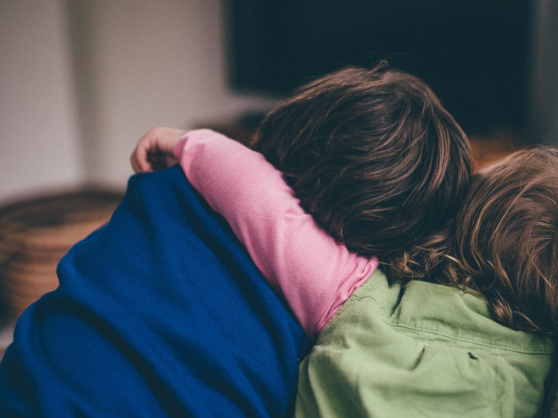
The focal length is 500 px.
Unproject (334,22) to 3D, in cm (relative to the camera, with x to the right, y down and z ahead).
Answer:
(20, -66, 175)

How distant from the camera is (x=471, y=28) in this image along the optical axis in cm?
141

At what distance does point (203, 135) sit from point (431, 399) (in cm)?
40

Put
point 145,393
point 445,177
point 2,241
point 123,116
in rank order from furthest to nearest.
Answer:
point 123,116
point 2,241
point 445,177
point 145,393

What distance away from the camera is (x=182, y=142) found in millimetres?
641

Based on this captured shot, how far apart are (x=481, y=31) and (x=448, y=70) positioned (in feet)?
0.45

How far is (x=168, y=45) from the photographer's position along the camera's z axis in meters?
2.24

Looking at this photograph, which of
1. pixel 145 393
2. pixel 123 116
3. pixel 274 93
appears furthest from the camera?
pixel 123 116

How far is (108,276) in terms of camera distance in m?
0.52

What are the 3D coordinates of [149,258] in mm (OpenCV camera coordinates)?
(-133, 52, 526)

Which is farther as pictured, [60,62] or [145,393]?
[60,62]

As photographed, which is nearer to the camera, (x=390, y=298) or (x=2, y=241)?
(x=390, y=298)

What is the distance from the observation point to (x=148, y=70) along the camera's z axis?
90.4 inches

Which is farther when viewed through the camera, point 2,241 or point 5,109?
point 5,109

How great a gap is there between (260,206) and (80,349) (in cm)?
22

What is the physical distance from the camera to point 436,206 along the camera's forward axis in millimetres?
586

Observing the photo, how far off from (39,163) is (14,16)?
58 cm

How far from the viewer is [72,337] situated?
488mm

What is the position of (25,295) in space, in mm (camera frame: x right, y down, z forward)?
(-690, 236, 1409)

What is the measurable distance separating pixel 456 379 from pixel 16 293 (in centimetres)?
133

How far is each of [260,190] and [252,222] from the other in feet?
0.13

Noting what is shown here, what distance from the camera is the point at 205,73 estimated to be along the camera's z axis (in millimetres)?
2247

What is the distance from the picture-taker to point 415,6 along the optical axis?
4.95 ft
